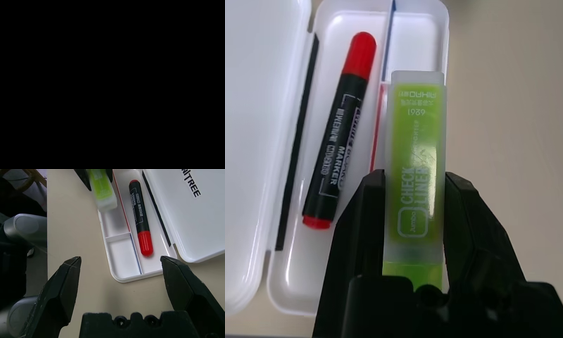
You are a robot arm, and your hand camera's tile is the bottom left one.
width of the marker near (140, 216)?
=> About 0.016 m.
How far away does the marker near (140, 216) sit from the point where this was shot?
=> The marker near (140, 216) sits about 0.195 m away.
